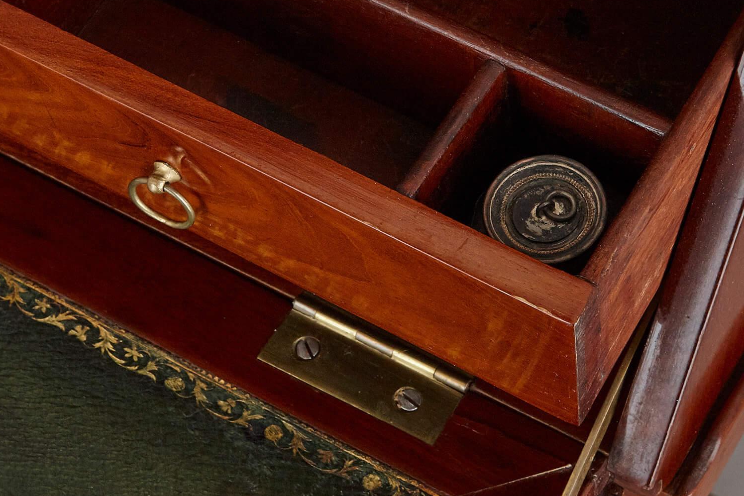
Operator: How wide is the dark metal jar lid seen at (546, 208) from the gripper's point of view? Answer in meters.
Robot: 0.041
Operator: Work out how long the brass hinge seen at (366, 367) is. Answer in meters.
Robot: 0.069
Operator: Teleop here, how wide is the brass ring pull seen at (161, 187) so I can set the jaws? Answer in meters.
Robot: 0.022
